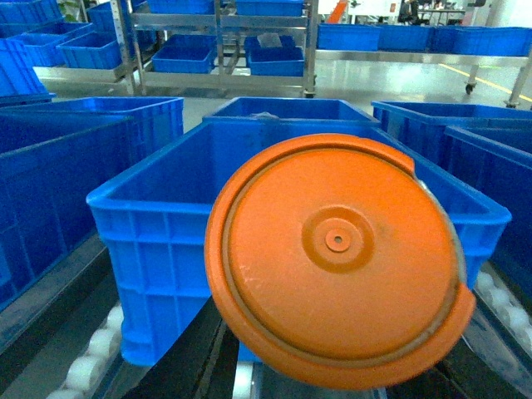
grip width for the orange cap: 47 millimeters.
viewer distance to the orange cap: 64 millimeters.
